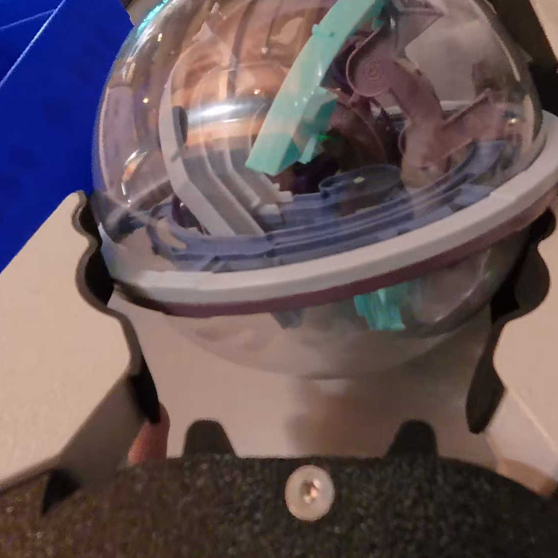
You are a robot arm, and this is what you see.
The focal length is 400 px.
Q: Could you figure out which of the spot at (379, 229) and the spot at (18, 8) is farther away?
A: the spot at (18, 8)
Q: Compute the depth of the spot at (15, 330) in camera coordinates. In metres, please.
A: ~0.083 m
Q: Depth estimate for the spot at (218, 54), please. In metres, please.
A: ~0.099 m
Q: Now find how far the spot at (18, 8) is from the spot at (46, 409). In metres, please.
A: ~0.495 m
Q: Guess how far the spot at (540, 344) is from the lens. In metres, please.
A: ~0.073 m
